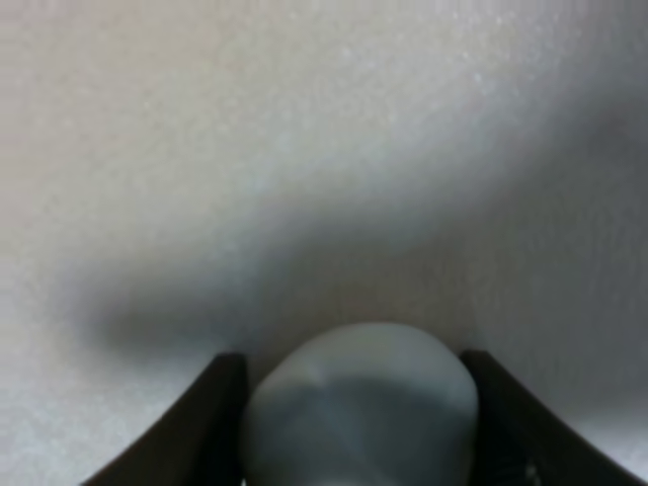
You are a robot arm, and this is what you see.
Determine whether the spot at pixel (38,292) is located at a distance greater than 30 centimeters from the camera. No
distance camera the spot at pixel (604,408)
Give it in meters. Roughly 0.123 meters.
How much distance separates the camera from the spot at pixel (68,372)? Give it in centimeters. 12.6 centimeters or so.
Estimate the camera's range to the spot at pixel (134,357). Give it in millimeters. About 125 millimeters.
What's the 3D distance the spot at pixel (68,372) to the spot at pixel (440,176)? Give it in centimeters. 8.4 centimeters
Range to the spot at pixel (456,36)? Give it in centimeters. Approximately 10.8 centimeters.
